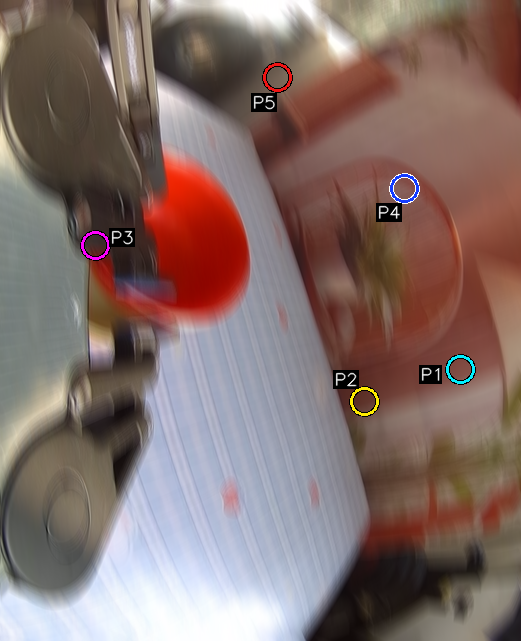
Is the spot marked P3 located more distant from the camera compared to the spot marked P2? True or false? False
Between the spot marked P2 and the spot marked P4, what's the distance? 47.4 centimetres
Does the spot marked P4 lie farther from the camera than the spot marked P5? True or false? False
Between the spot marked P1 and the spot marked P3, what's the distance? 63.5 centimetres
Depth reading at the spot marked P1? 46.9 centimetres
